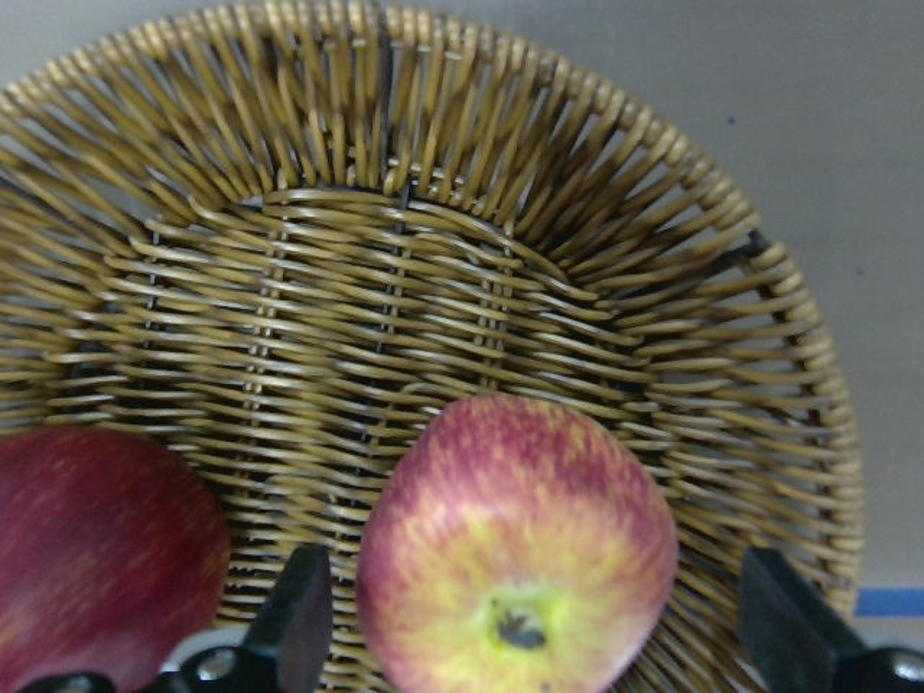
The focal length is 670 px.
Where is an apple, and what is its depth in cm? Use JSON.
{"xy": [517, 566], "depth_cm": 12.4}
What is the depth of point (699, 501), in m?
0.186
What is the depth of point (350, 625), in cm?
12.8
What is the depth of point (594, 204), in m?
0.159
